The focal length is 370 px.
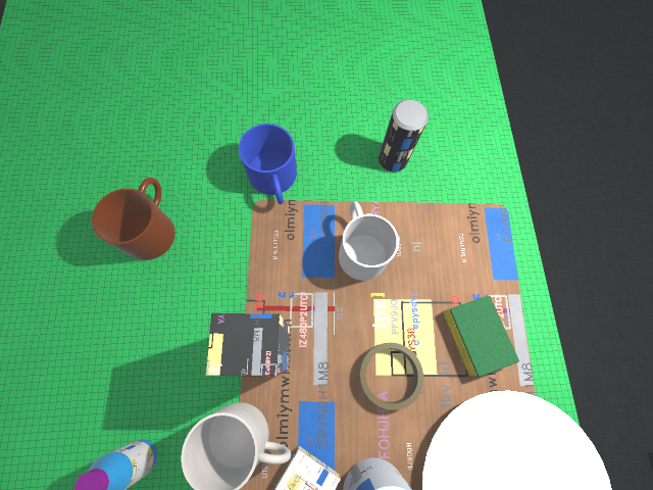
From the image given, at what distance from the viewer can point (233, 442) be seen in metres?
0.526

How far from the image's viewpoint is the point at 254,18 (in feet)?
2.480

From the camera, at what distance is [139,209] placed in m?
0.609

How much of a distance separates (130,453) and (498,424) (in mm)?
499

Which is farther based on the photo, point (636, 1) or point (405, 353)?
point (636, 1)

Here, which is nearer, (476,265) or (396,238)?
(396,238)

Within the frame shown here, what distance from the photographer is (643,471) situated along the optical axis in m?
1.346

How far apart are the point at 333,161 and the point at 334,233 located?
13.5cm

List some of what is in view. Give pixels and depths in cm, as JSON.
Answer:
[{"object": "can", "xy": [402, 135], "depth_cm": 55.4}, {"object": "mug", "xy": [229, 448], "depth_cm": 52.3}, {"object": "bottle", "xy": [119, 468], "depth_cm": 43.3}]

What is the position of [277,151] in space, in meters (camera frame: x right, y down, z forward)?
(-0.088, -0.166, 0.663)

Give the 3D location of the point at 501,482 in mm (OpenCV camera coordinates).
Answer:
(245, 332, 522)

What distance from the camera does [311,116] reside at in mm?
692

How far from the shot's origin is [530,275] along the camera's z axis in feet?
2.023

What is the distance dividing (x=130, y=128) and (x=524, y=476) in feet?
2.765

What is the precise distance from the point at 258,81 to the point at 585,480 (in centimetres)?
82.6

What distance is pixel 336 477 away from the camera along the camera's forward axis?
1.632ft

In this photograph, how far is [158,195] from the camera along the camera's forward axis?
60.6cm

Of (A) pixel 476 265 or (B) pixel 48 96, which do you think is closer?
(A) pixel 476 265
